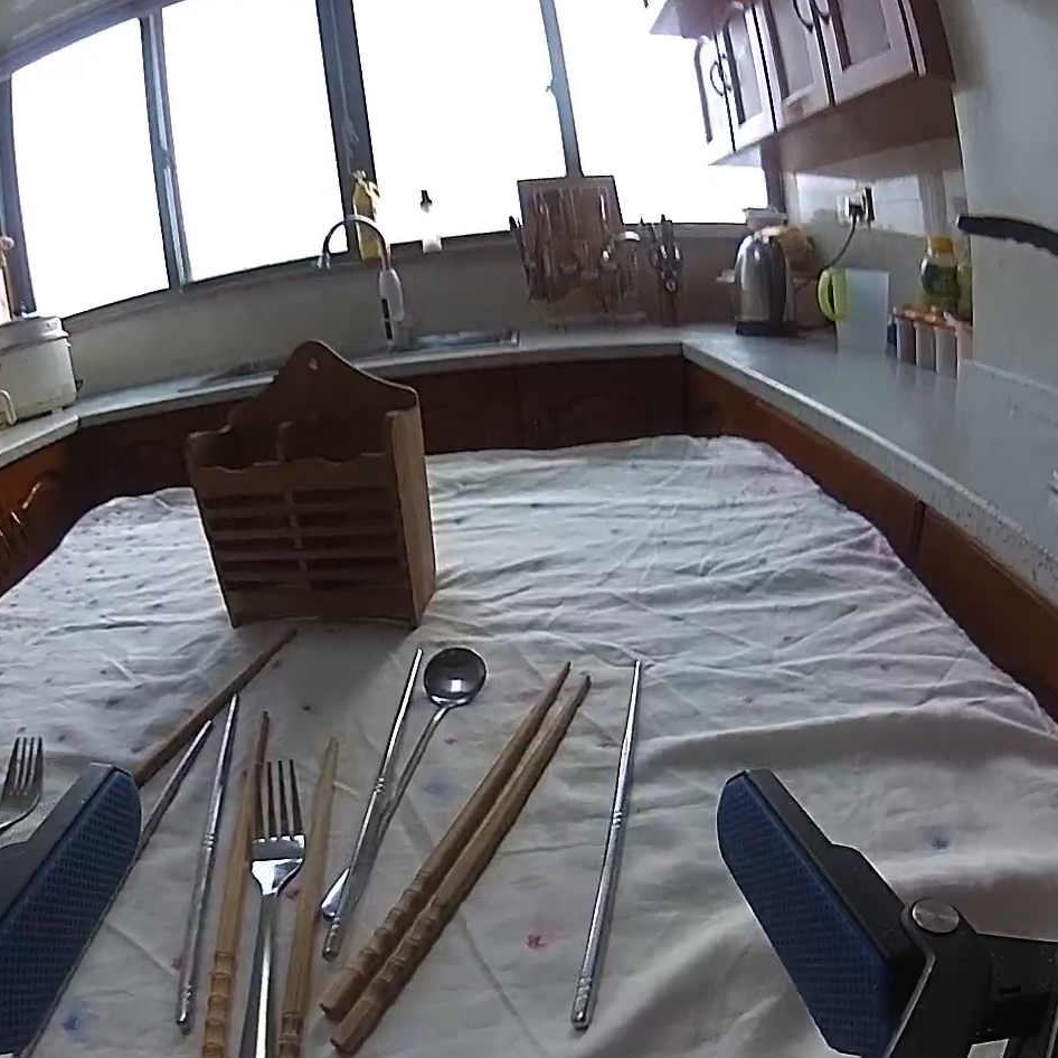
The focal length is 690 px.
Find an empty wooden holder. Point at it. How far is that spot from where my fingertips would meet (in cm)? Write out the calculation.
Where the fingertips would meet: pixel (432, 759), depth ≈ 12.9 cm
Empty wooden holder: pixel (315, 519), depth ≈ 44.2 cm
Ahead = object depth - fingertip depth = 44.2 - 12.9 = 31.3 cm
Right of the fingertips ≈ -7.3 cm
Down from the fingertips ≈ -6.9 cm
Total distance = sqrt(ahead^2 + right^2 + down^2) = sqrt(31.3^2 + (-7.3)^2 + (-6.9)^2) = 32.9 cm
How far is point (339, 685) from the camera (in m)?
0.40
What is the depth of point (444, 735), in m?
0.34
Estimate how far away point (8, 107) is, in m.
1.81
